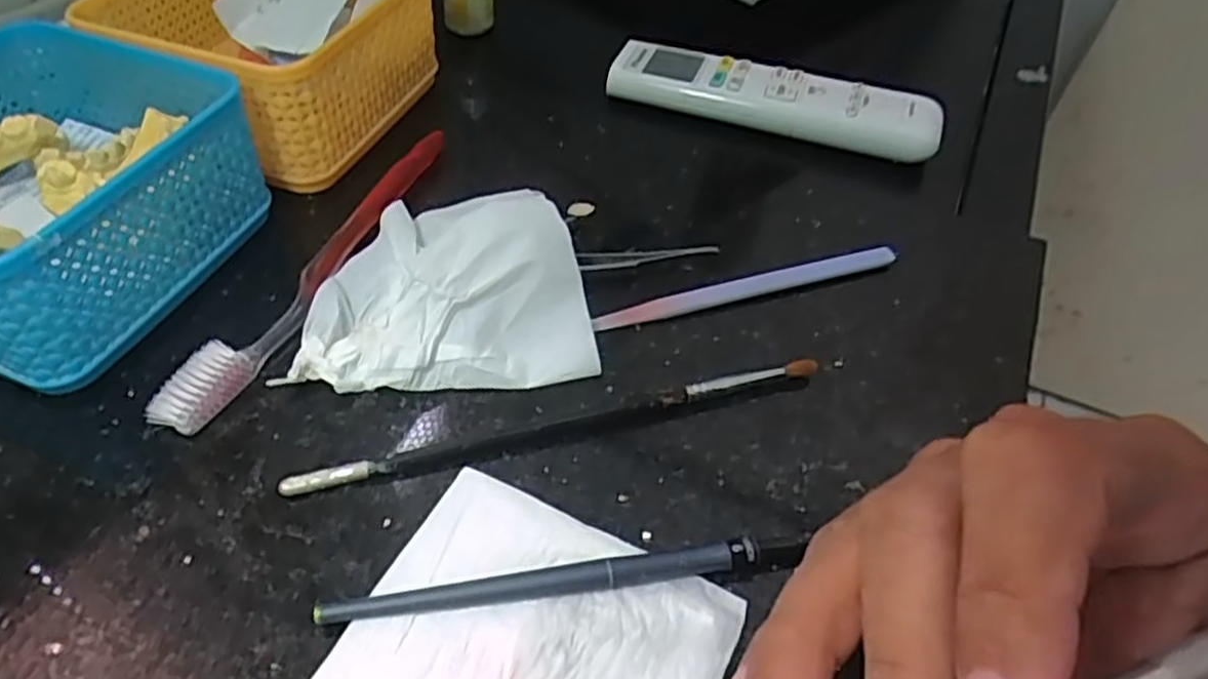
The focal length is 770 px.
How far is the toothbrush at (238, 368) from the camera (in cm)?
31.8
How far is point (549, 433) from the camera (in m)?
0.262
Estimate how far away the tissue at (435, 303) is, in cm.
29.1
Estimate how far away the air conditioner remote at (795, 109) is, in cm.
43.6
